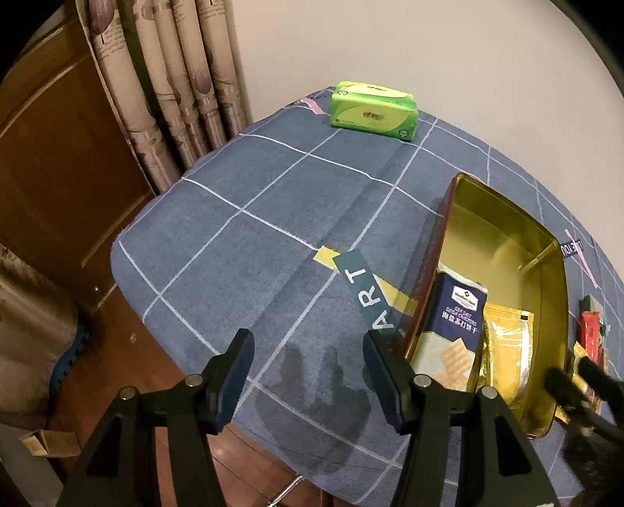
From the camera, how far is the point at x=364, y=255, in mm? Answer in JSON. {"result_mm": 218}
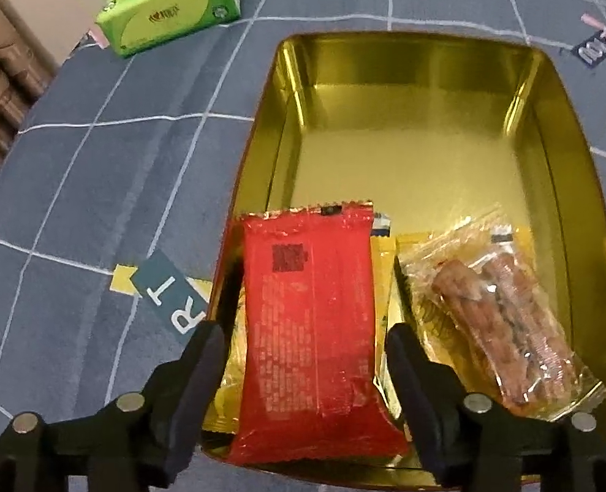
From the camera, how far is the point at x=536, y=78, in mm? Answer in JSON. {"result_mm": 194}
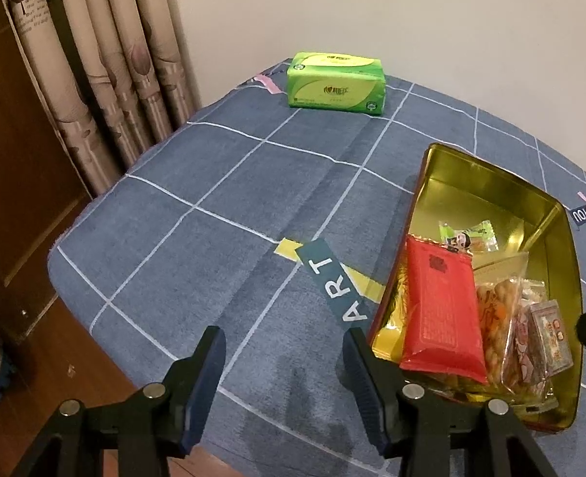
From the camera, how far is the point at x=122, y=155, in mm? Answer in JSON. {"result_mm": 695}
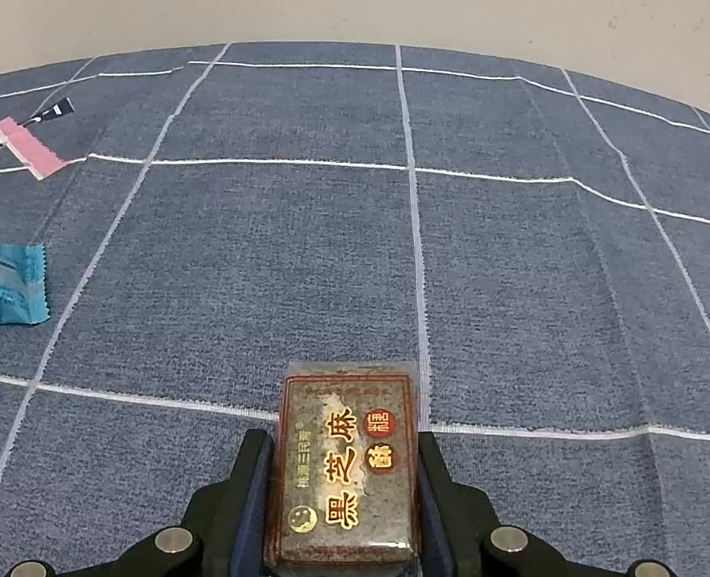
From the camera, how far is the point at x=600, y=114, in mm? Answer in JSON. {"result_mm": 284}
